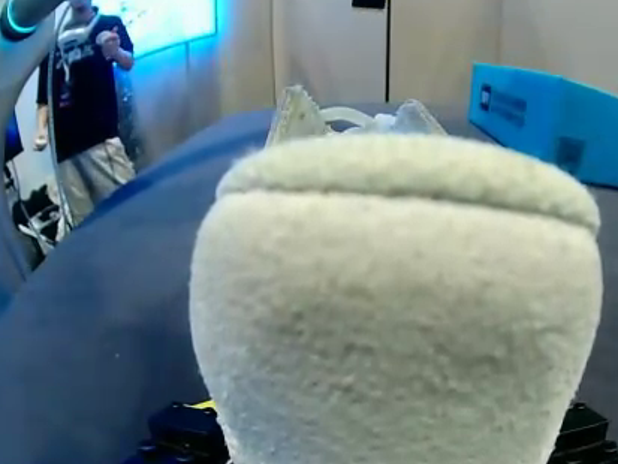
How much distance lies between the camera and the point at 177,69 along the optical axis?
182.0 cm

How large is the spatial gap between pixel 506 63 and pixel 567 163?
159.0 cm

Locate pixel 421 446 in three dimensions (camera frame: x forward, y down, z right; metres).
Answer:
(0.041, 0.035, 0.017)

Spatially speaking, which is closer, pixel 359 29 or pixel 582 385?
pixel 582 385

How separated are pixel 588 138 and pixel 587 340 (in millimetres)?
423

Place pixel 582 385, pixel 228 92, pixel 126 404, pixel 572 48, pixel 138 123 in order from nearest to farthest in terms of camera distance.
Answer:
1. pixel 582 385
2. pixel 126 404
3. pixel 572 48
4. pixel 228 92
5. pixel 138 123

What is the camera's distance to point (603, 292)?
5.79 inches

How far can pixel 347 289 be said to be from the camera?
4.1cm

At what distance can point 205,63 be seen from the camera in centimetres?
181.7

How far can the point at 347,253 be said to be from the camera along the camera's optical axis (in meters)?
0.04

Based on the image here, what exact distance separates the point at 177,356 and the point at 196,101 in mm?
2174

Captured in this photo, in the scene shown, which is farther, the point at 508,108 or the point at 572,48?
the point at 572,48

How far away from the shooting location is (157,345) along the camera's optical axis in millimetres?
168

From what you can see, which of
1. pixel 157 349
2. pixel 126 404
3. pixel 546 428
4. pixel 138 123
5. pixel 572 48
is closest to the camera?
pixel 546 428

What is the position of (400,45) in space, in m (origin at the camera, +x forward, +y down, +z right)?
(1.375, -0.977, 0.403)

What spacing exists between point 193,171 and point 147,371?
13.79 inches

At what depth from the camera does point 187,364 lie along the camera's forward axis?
15.4 centimetres

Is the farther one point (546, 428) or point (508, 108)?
point (508, 108)

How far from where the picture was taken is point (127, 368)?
0.505 feet

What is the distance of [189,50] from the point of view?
1751 millimetres

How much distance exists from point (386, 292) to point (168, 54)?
2.32m

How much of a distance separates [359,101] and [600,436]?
175.3cm

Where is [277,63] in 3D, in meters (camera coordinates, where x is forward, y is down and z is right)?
(1.777, -1.051, -0.245)
